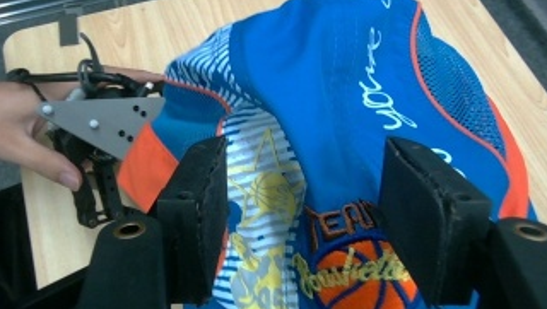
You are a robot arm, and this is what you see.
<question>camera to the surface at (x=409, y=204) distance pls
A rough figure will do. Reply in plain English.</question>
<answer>I'd say 3 in.</answer>
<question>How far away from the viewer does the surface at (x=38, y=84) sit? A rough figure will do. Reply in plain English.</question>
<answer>Its depth is about 11 in.</answer>
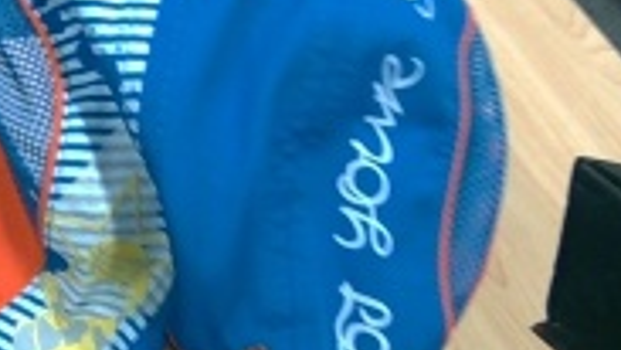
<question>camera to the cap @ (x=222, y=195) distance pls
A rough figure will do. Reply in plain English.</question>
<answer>I'd say 6 in.</answer>
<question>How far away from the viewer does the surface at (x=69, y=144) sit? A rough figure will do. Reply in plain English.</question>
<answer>Its depth is about 6 in.</answer>
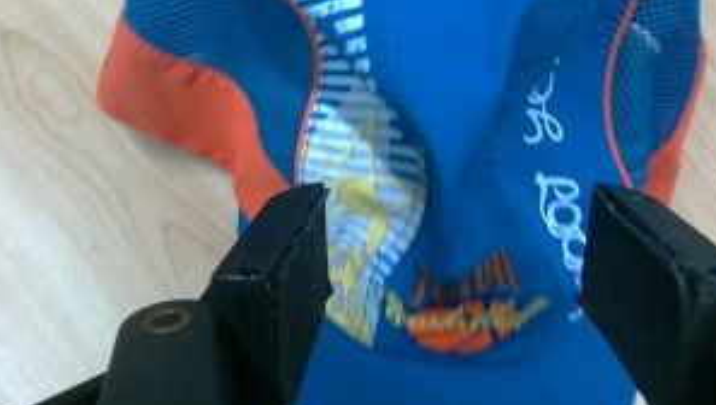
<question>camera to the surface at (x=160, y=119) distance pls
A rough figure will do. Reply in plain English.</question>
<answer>I'd say 7 in.</answer>
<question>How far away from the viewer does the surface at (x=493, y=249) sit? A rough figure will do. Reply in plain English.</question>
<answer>Its depth is about 5 in.</answer>
